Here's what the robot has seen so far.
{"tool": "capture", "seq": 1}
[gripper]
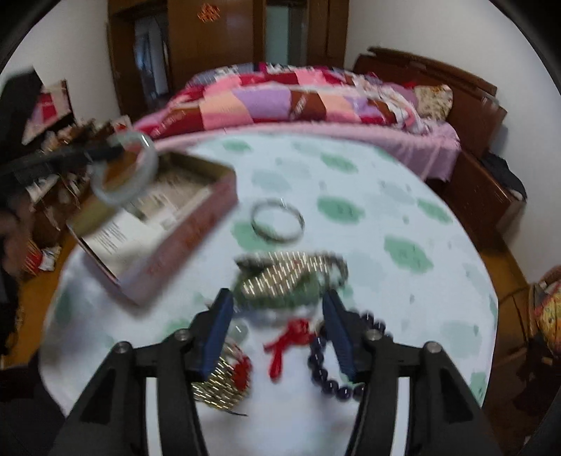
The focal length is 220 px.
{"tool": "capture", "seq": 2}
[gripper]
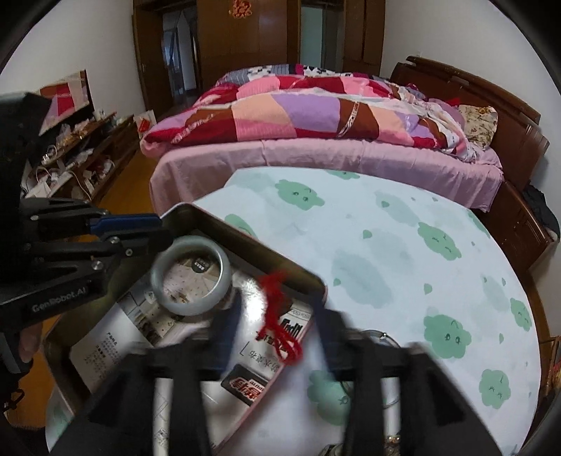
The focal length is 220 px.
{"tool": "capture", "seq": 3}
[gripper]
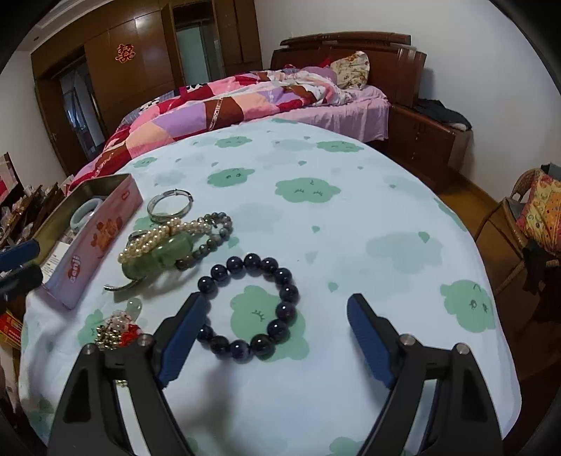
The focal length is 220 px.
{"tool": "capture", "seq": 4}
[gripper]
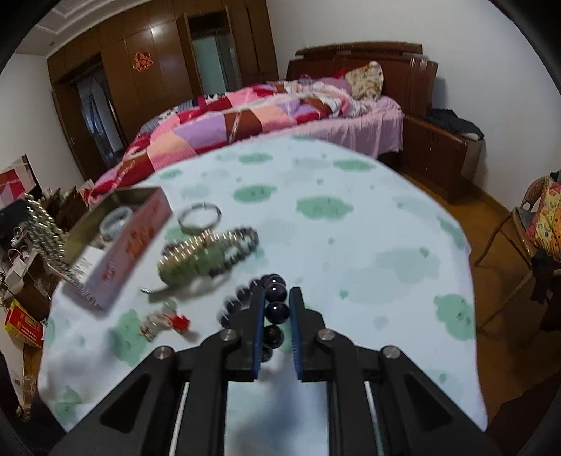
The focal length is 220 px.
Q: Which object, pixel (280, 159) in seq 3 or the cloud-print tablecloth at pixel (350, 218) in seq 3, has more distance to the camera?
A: pixel (280, 159) in seq 3
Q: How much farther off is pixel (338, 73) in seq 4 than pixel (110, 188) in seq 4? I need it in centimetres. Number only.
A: 66.5
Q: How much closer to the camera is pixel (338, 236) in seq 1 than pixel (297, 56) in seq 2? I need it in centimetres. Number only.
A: 173.9
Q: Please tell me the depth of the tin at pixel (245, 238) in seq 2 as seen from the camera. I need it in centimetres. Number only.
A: 16.7
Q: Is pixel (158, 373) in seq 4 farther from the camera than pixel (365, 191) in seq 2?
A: No.
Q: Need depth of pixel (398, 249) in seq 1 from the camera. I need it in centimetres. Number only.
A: 22.3
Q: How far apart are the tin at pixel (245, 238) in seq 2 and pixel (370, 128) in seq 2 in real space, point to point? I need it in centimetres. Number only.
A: 79.2
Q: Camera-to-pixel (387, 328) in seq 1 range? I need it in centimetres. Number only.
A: 16.5
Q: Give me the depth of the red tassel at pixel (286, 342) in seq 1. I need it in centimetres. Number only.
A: 16.2
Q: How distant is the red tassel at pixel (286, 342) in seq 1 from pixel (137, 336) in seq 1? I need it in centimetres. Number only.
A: 13.6
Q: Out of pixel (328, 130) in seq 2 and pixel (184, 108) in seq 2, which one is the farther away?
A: pixel (184, 108) in seq 2
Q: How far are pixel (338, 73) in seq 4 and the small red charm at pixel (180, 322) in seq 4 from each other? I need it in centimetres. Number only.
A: 211.8
